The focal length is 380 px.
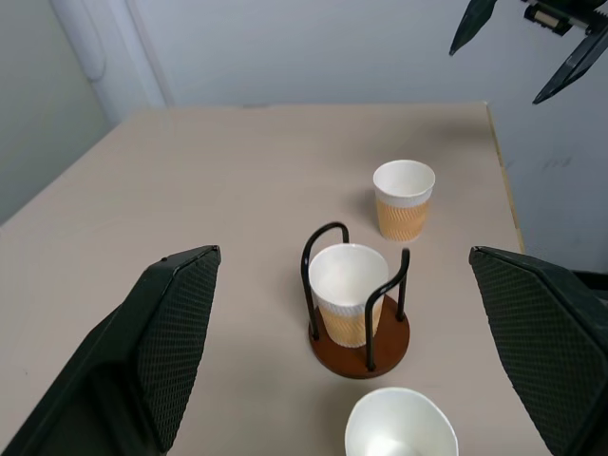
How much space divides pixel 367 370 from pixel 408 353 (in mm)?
49

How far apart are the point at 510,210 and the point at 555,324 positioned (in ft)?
1.51

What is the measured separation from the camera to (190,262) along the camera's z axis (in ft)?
0.28

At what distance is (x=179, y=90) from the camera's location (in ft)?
3.14

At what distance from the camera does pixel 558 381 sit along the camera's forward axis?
68 millimetres

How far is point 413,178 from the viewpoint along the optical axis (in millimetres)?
459

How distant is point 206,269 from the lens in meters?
0.09

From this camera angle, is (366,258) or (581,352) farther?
(366,258)

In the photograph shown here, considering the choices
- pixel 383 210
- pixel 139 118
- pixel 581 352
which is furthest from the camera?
pixel 139 118

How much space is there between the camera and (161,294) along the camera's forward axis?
0.07 m

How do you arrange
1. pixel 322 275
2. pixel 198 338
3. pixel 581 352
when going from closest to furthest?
pixel 581 352 → pixel 198 338 → pixel 322 275

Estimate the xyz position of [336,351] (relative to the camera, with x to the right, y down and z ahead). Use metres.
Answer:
(0.030, 0.119, 0.363)

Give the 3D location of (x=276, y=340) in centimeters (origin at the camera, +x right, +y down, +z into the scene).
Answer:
(-3.0, 11.6, 39.2)

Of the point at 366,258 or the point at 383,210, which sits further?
the point at 383,210

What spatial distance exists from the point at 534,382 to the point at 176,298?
73 mm

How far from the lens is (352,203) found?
524mm

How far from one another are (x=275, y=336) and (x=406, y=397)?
16.8 cm

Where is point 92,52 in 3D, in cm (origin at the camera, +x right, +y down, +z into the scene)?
(-52.1, -43.4, 90.0)

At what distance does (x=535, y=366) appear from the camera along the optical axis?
74 millimetres

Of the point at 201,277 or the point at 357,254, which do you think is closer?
the point at 201,277

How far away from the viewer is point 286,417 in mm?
335

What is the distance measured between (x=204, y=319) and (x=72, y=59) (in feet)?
3.38
